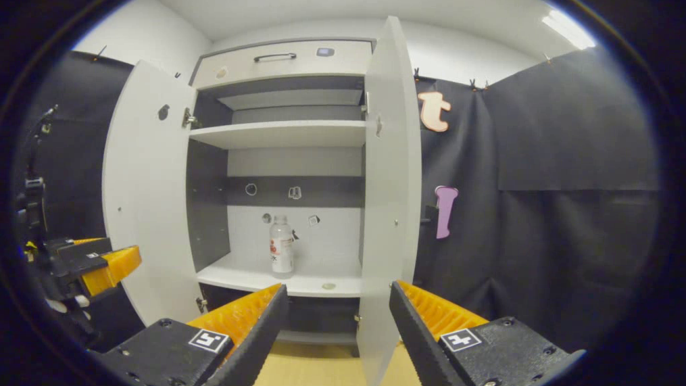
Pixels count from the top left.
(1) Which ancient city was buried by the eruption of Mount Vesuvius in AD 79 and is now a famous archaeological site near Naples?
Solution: Pompeii was buried by the eruption of Mount Vesuvius in AD 79.
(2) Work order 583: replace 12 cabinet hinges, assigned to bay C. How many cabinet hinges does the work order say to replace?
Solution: The work order says to replace 12 cabinet hinges.
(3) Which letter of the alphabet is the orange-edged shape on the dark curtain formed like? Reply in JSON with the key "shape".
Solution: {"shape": "letter t"}
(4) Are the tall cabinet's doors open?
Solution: Yes, they are open.
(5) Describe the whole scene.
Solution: A fisheye view shows a white and grey cabinet standing open, with a clear bottle on one of its shelves. Dark curtains hang on both sides, with letter-shaped decorations on the right. Black and orange gripper fingers reach in from the bottom of the picture.
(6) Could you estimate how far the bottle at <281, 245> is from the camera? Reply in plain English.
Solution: Close to 0.568 m.
